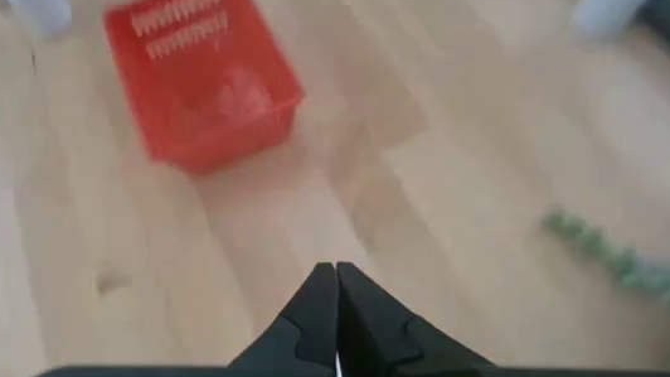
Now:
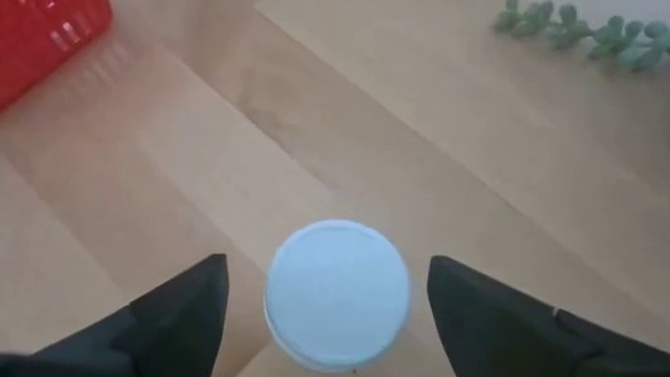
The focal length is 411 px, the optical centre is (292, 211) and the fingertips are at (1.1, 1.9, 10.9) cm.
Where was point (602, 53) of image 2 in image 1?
[614, 270]
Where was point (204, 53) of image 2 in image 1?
[337, 171]
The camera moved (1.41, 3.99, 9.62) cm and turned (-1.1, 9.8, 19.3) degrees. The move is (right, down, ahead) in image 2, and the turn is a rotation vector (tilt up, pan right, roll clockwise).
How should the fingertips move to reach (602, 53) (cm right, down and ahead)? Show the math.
Match in image 1: (614, 270)
Lens distortion: small
Without the rotation = (614, 270) rotated by (1.1, -9.8, -19.3) degrees = (514, 169)
Shift in y = 169 - 53 = 116 px
Pixels from centre = 169 - 211 = -42 px
Depth = (focal length × move down - pixels from centre × move ahead) / shift = (411 × 3.99 - (-42) × 9.62) / 116 = (1639.89 - (-404.04)) / 116 = 2043.93 / 116 = 17.6 cm
Right of the camera ≈ 13.5 cm
Down from the camera ≈ -6.8 cm
From the fingertips = (right, down, depth) - fingertips = (13.5, -6.8, 17.6) - (1.1, 1.9, 10.9) = (12.4, -8.7, 6.7) cm
Between the fingers? no
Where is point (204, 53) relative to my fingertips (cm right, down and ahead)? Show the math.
Match in image 1: (337, 171)
Lens distortion: small
Without the rotation = (337, 171) rotated by (1.1, -9.8, -19.3) degrees = (251, 162)
Shift in y = 162 - 53 = 109 px
Pixels from centre = 162 - 211 = -49 px
Depth = (focal length × move down - pixels from centre × move ahead) / shift = (411 × 3.99 - (-49) × 9.62) / 109 = (1639.89 - (-471.38)) / 109 = 2111.27 / 109 = 19.4 cm
Right of the camera = (x - centre x) × depth / focal length = (204 - 292) × 19.4 / 411 = -4.2 cm
Down from the camera = (y - centre y) × depth / focal length = (53 - 211) × 19.4 / 411 = -7.5 cm
From the fingertips = (right, down, depth) - fingertips = (-4.2, -7.5, 19.4) - (1.1, 1.9, 10.9) = (-5.3, -9.4, 8.5) cm
Between the fingers? no
